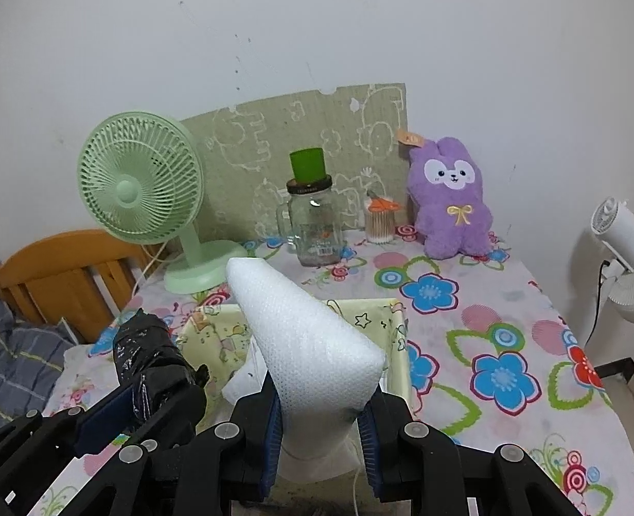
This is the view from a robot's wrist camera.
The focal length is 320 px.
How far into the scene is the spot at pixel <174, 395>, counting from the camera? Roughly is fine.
0.12 m
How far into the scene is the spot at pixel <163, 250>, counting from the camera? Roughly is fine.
0.68 m
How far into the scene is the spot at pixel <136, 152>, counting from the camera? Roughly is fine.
0.37 m
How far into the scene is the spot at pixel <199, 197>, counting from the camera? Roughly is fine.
0.44 m
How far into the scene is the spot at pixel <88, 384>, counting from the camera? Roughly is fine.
0.35 m
